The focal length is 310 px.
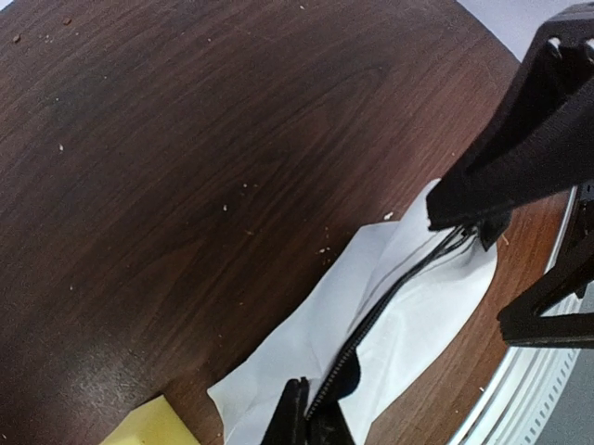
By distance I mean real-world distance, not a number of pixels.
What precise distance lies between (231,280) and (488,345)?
0.233 m

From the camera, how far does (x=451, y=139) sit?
0.273 m

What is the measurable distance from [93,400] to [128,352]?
0.052m

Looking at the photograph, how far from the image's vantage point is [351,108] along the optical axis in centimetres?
25.3

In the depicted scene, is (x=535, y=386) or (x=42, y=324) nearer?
(x=42, y=324)

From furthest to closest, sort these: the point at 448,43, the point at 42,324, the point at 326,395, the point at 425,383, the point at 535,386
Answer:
1. the point at 448,43
2. the point at 535,386
3. the point at 425,383
4. the point at 42,324
5. the point at 326,395

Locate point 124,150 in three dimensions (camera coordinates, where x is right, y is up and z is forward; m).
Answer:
(-0.137, 0.062, 0.206)

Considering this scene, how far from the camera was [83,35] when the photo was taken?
0.702 feet

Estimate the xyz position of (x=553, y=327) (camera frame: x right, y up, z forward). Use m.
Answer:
(0.088, -0.034, 0.083)

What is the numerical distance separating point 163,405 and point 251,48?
0.968ft

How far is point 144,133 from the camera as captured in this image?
0.212 m

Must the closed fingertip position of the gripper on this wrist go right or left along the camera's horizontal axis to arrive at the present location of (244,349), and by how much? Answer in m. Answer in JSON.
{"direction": "left", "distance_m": 0.042}

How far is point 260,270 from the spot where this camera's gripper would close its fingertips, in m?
0.126

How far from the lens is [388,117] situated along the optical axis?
0.854 feet

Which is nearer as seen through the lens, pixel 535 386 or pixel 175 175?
pixel 175 175

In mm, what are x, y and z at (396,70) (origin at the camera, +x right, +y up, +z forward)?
(92, 161, 276)

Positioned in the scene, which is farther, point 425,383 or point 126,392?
point 425,383

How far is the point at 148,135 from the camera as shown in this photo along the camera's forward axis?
0.212 meters

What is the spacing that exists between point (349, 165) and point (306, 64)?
10.4 centimetres

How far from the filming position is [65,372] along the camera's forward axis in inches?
6.54

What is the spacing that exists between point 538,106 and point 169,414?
24.8cm

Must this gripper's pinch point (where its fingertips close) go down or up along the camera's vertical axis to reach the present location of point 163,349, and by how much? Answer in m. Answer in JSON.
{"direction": "down", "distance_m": 0.027}

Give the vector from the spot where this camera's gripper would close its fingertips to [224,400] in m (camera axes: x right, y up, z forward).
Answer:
(-0.055, -0.060, 0.090)

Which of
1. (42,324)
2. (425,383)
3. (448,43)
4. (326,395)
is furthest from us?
(448,43)

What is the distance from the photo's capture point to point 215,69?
234mm

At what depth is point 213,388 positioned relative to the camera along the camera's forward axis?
0.618 feet

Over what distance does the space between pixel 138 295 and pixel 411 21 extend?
396 millimetres
